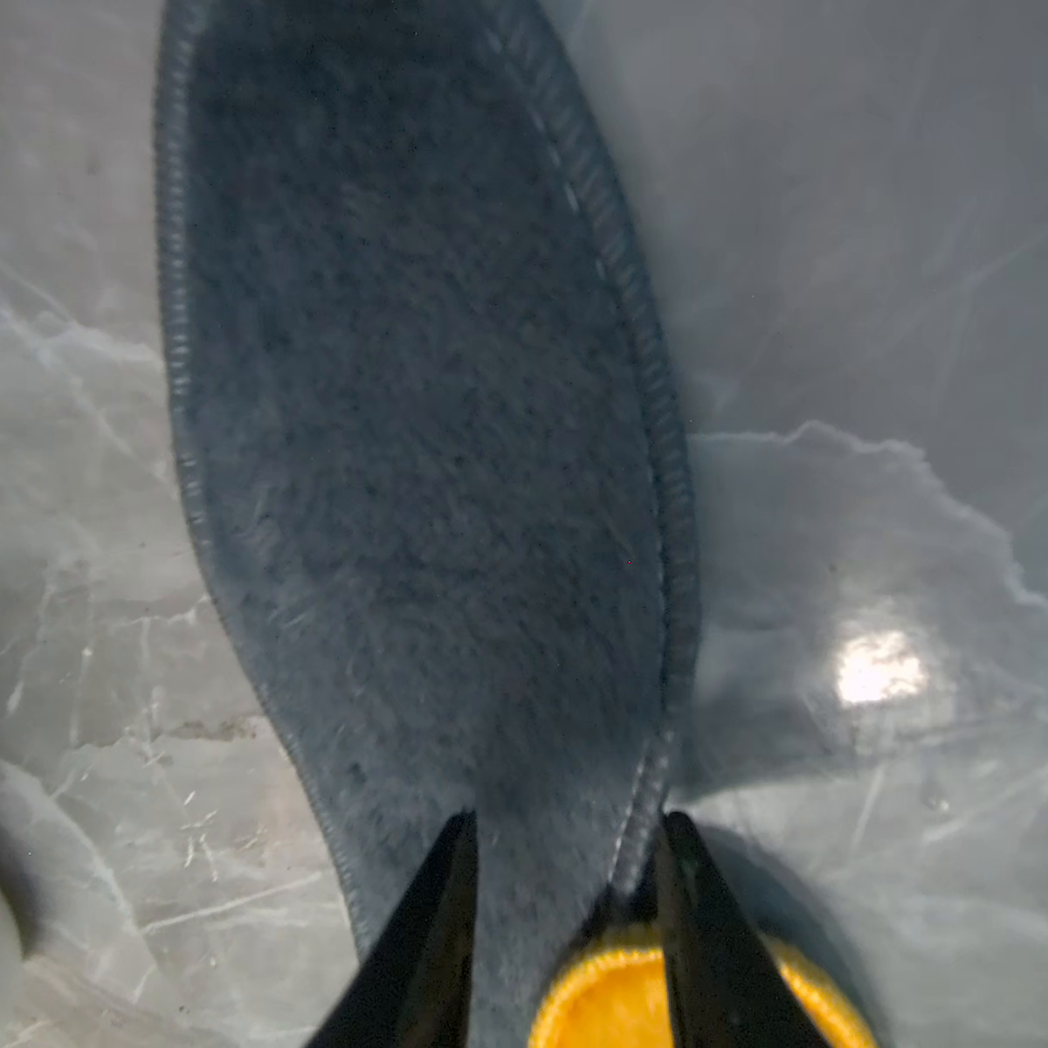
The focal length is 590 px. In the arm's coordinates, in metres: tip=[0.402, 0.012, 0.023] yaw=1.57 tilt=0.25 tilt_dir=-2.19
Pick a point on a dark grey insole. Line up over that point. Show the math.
Dark grey insole: at (425, 417)
Spot straight below the gripper: (582, 807)
Error right in the picture ≈ -0.025 m
Error up in the picture ≈ 0.063 m
Picture right, in the arm's axes = (cos(yaw), sin(yaw)) = (cos(1.57), sin(1.57)) = (0.001, 1.000)
Picture up, in the arm's axes = (-sin(yaw), cos(yaw)) = (-1.000, 0.001)
Move = error right · picture right + error up · picture up = -0.025 · (0.001, 1.000) + 0.063 · (-1.000, 0.001) = (-0.063, -0.025) m
Target = tip + move = (0.402, 0.012) + (-0.063, -0.025) = (0.339, -0.013) m
Distance to move = √((-0.063)² + (-0.025)²) = 0.068 m
Lined up to begin with (within 0.02 m)? 0.068 ≥ 0.02, so no
